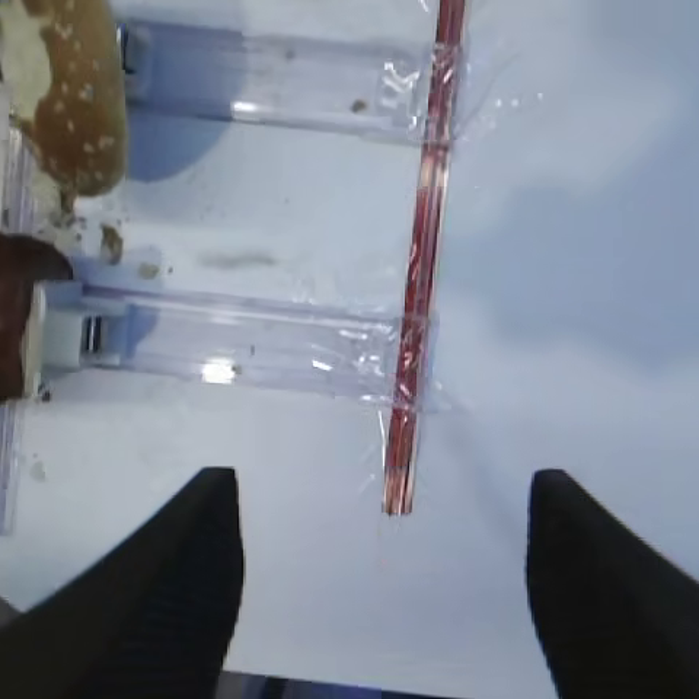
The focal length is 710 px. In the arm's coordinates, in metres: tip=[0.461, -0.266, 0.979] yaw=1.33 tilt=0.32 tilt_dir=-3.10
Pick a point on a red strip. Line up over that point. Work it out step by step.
Red strip: pixel (434, 156)
Spot straight below the gripper: (420, 379)
Offset right in the picture ≈ 0.004 m
Offset up in the picture ≈ 0.089 m
Picture right, in the arm's axes = (cos(yaw), sin(yaw)) = (cos(1.33), sin(1.33)) = (0.238, 0.971)
Picture up, in the arm's axes = (-sin(yaw), cos(yaw)) = (-0.971, 0.238)
Move = offset right · picture right + offset up · picture up = 0.004 · (0.238, 0.971) + 0.089 · (-0.971, 0.238) = (-0.085, 0.025) m
Target = tip + move = (0.461, -0.266) + (-0.085, 0.025) = (0.376, -0.241) m
Distance to move = √((-0.085)² + 0.025²) = 0.089 m
Lined up to begin with (within 0.02 m)? 0.089 ≥ 0.02, so no
